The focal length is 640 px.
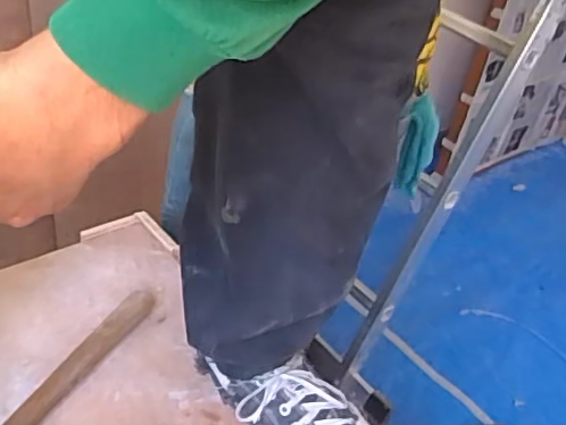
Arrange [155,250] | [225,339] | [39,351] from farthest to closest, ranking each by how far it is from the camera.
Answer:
1. [155,250]
2. [39,351]
3. [225,339]

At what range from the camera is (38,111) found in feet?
0.884

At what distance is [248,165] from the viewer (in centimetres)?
43.4

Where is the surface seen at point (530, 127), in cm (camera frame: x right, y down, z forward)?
(90.3, -30.2, 236.5)

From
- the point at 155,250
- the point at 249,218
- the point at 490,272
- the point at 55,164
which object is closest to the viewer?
the point at 55,164

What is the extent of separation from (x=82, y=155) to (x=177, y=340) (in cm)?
46.4

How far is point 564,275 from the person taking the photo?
5.903 ft

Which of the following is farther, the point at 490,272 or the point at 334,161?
the point at 490,272

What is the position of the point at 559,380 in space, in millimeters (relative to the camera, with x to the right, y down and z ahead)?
(659, 402, 1494)

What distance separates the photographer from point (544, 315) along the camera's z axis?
1.674m

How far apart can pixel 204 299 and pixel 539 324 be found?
4.438ft

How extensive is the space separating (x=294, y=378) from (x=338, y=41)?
13.47 inches

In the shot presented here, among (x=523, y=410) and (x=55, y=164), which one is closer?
(x=55, y=164)

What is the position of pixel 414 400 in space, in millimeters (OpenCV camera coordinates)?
(295, 424, 1404)

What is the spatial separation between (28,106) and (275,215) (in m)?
0.230

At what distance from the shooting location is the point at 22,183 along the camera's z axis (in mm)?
303

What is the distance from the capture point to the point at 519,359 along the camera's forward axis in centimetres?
154.5

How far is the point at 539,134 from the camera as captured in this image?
2.442 meters

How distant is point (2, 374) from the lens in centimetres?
65.1

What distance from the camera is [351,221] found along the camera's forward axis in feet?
1.547

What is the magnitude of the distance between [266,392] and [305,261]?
16.3cm

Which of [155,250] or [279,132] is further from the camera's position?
[155,250]

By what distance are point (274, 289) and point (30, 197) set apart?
0.241m
